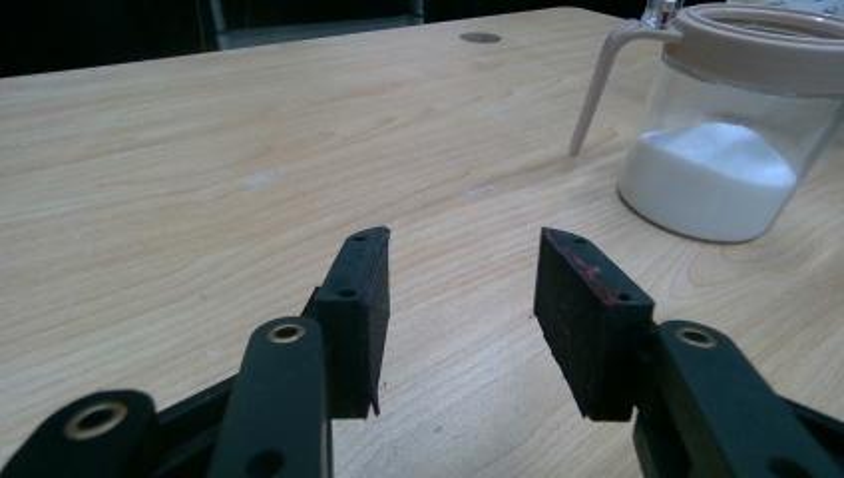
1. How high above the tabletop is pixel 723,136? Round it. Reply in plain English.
Relative to the tabletop, the height of pixel 723,136 is 2 inches.
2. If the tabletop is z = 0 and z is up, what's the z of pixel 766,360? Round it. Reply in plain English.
Pixel 766,360 is 0 inches above the tabletop.
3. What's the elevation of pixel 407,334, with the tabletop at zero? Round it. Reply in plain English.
Relative to the tabletop, the height of pixel 407,334 is 0 inches.
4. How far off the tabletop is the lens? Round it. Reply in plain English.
The camera is 5 inches above the tabletop.
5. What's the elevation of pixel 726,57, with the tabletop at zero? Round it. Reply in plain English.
Relative to the tabletop, the height of pixel 726,57 is 3 inches.
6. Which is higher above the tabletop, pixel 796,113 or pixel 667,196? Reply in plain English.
The one that's higher is pixel 796,113.
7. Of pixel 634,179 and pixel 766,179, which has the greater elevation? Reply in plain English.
The one that's higher is pixel 766,179.
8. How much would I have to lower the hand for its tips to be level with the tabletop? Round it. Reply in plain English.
The fingertips are 2 inches off the tabletop.
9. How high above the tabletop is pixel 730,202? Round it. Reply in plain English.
Measured up from the tabletop, pixel 730,202 is at 1 inch.
